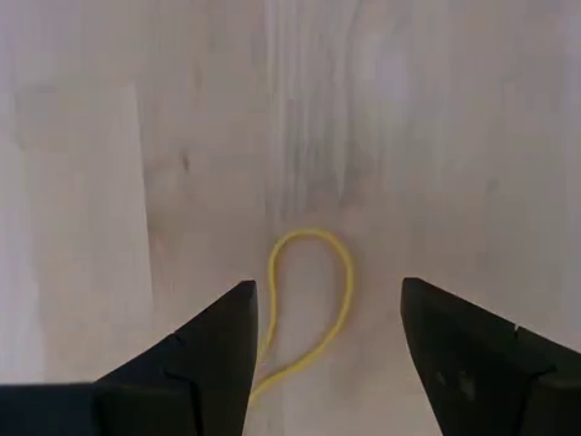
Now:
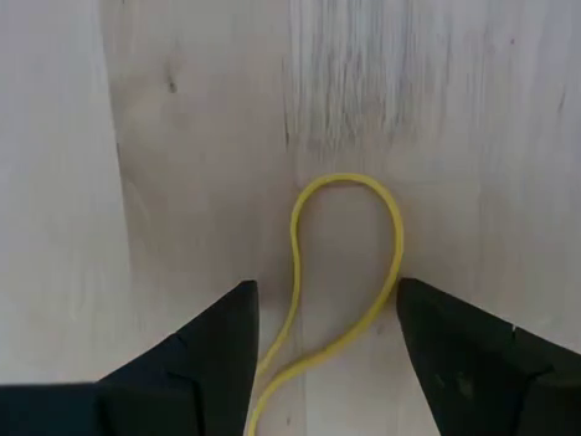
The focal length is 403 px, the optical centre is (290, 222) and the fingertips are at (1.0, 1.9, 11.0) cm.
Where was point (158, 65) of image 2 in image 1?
[176, 153]
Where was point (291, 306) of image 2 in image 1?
[269, 329]
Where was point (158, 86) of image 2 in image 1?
[176, 167]
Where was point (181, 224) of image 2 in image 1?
[191, 265]
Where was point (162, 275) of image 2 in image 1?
[176, 302]
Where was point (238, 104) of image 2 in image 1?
[233, 181]
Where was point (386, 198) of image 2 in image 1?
[339, 247]
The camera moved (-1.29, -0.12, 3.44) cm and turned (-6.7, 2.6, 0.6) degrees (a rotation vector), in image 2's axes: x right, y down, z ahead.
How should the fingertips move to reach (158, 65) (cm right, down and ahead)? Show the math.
Match in image 1: (176, 153)
Lens distortion: small
Corrected for the turn = (176, 153) rotated by (6.7, -2.6, -0.6) degrees = (151, 103)
Disparity in y = 103 − 65 = 38 px
Pixels from centre = 103 − 222 = -119 px
Depth = (focal length × move down − pixels from centre × move ahead) / disparity = (403 × (-0.12) − (-119) × 3.44) / 38 = (-48.36 − (-409.36)) / 38 = 361 / 38 = 9.5 cm
Right of the camera = (x − centre x) × depth / focal length = (158 − 290) × 9.5 / 403 = -3.1 cm
Down from the camera = (y − centre y) × depth / focal length = (65 − 222) × 9.5 / 403 = -3.7 cm
From the fingertips = (right, down, depth) − fingertips = (-3.1, -3.7, 9.5) − (1.0, 1.9, 11.0) = (-4.1, -5.6, -1.5) cm
Would the fingertips close on that exact spot? no
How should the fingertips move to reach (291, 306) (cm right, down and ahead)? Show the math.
Match in image 1: (269, 329)
Lens distortion: small
Corrected for the turn = (269, 329) rotated by (6.7, -2.6, -0.6) degrees = (252, 280)
Disparity in x = 252 − 291 = -39 px
Pixels from centre = 252 − 290 = -38 px
Depth = (focal length × move right − pixels from centre × move ahead) / disparity = (403 × (-1.29) − (-38) × 3.44) / (-39) = (-519.87 − (-130.72)) / (-39) = -389.15 / (-39) = 10.0 cm
Right of the camera = (x − centre x) × depth / focal length = (291 − 290) × 10.0 / 403 = 0.0 cm
Down from the camera = (y − centre y) × depth / focal length = (306 − 222) × 10.0 / 403 = 2.1 cm
From the fingertips = (right, down, depth) − fingertips = (0.0, 2.1, 10.0) − (1.0, 1.9, 11.0) = (-1.0, 0.2, -1.0) cm
Would the fingertips close on that exact spot? yes
